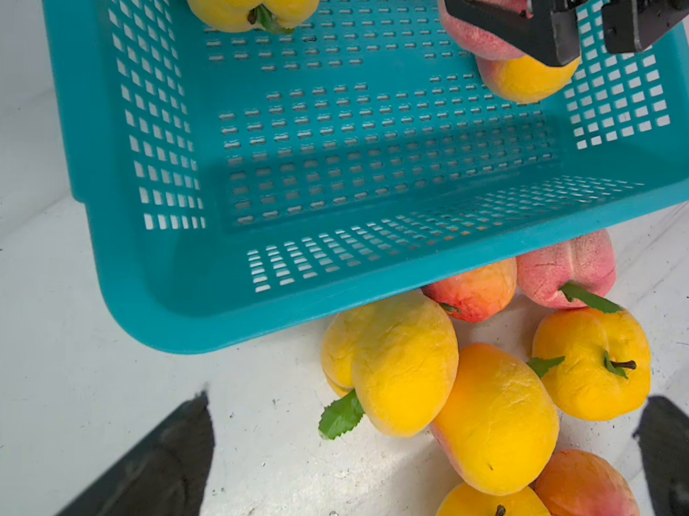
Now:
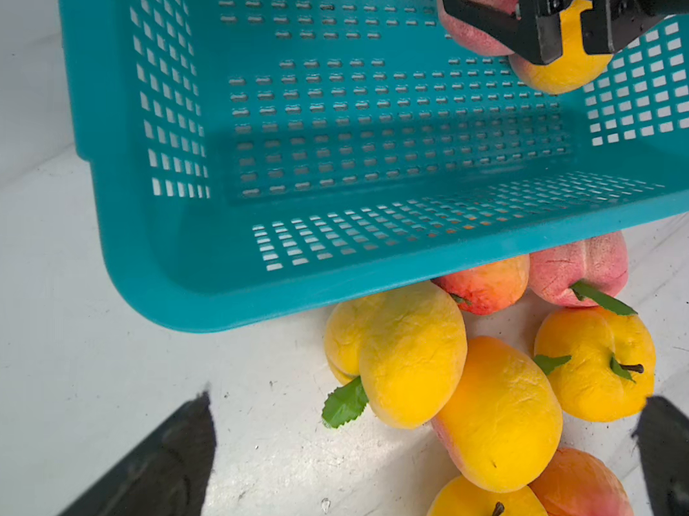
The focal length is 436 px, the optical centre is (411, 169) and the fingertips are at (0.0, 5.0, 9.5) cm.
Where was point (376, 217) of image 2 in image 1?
[364, 235]
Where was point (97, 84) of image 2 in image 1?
[87, 132]
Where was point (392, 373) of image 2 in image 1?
[384, 383]
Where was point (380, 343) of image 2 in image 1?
[371, 354]
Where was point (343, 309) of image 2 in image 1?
[336, 325]
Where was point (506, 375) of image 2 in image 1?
[498, 379]
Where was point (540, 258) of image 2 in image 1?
[528, 262]
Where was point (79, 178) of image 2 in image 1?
[80, 219]
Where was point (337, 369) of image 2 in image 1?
[334, 383]
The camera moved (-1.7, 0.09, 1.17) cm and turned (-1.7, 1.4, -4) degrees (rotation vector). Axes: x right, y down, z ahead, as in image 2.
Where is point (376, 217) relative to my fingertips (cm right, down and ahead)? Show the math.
Match in image 1: (364, 235)
Lens distortion: small
With the camera's turn undone = (364, 235) rotated by (1.7, -1.4, 4) degrees = (349, 218)
Disparity in x = 349 - 376 = -27 px
Pixels from centre = 349 - 411 = -62 px
Depth = (focal length * move right - pixels from centre * move ahead) / disparity = (436 * (-1.7) - (-62) * 1.17) / (-27) = (-741.2 - (-72.54)) / (-27) = -668.66 / (-27) = 24.8 cm
Right of the camera = (x - centre x) * depth / focal length = (376 - 411) * 24.8 / 436 = -2.0 cm
Down from the camera = (y - centre y) * depth / focal length = (217 - 169) * 24.8 / 436 = 2.7 cm
From the fingertips = (right, down, depth) - fingertips = (-2.0, 2.7, 24.8) - (0.0, 5.0, 9.5) = (-2.0, -2.3, 15.3) cm
Between the fingers? no
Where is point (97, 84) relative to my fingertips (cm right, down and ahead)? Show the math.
Match in image 1: (87, 132)
Lens distortion: small
With the camera's turn undone = (87, 132) rotated by (1.7, -1.4, 4) degrees = (73, 95)
Disparity in x = 73 - 97 = -24 px
Pixels from centre = 73 - 411 = -338 px
Depth = (focal length * move right - pixels from centre * move ahead) / disparity = (436 * (-1.7) - (-338) * 1.17) / (-24) = (-741.2 - (-395.46)) / (-24) = -345.74 / (-24) = 14.4 cm
Right of the camera ≈ -10.4 cm
Down from the camera ≈ -2.6 cm
From the fingertips = (right, down, depth) - fingertips = (-10.4, -2.6, 14.4) - (0.0, 5.0, 9.5) = (-10.4, -7.6, 4.9) cm
Between the fingers? no
